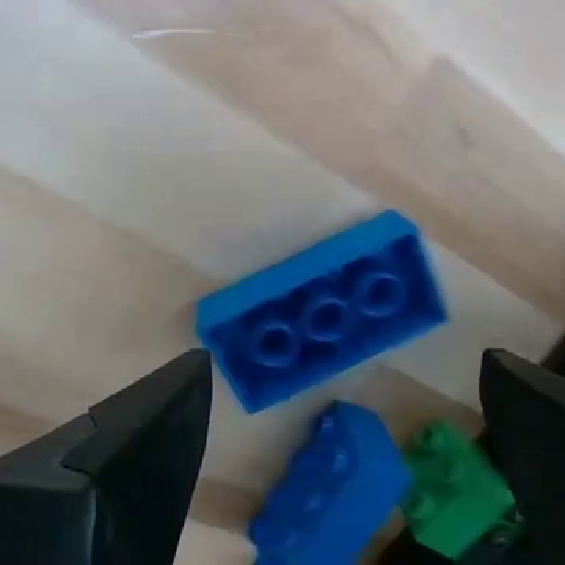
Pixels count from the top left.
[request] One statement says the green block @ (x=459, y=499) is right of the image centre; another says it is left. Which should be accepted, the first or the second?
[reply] the first
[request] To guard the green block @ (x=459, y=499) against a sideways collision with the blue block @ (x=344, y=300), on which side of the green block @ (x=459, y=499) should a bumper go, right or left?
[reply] left
